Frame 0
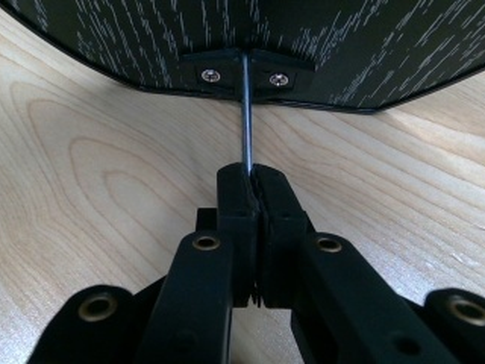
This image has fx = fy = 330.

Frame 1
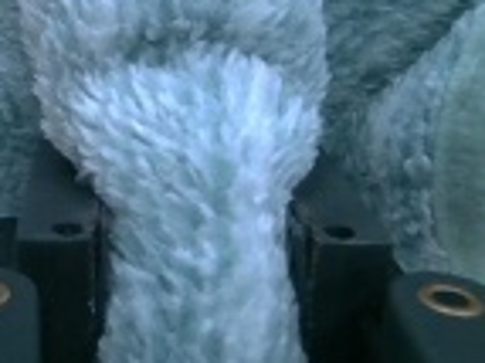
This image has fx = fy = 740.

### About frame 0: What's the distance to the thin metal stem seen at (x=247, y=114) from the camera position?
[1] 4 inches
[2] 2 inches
1

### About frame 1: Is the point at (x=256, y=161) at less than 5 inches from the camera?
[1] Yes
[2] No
1

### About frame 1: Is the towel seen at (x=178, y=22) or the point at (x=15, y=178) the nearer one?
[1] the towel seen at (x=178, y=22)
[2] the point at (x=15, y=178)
1

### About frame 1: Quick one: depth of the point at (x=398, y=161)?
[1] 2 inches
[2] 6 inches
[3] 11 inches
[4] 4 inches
4

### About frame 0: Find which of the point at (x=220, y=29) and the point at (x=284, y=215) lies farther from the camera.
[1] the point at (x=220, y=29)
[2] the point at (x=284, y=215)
1

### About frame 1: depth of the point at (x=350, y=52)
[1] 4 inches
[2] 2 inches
1

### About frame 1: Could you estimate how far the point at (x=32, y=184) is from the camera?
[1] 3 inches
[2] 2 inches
1

